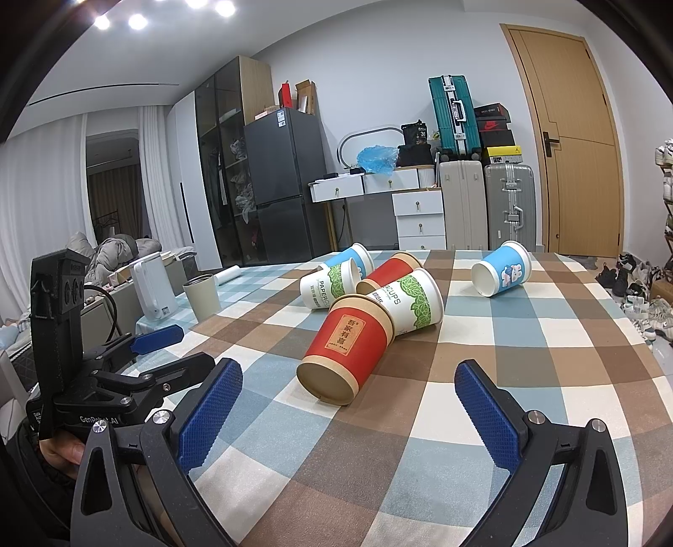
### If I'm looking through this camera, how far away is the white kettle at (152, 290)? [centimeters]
74.1

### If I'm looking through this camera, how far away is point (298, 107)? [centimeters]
238.3

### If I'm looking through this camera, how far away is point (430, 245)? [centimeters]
179.1

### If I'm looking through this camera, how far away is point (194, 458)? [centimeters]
6.5

